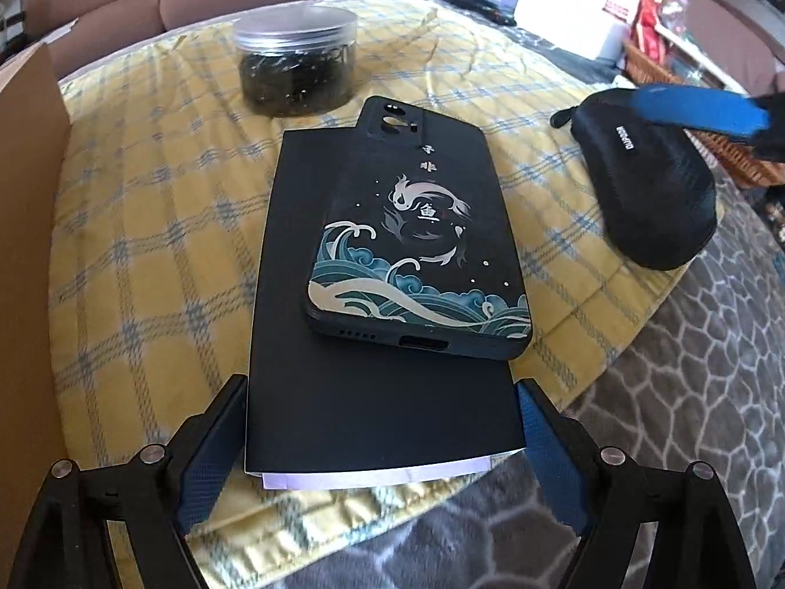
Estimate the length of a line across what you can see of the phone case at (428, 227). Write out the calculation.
Actual span ~ 7.0 cm
Opposite edges: (328, 212), (513, 240)
Span in pixels = sqrt((513 - 328)**2 + (240 - 212)**2) = 187 px
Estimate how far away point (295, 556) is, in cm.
8.5
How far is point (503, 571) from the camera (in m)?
0.087
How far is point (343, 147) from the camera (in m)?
0.166
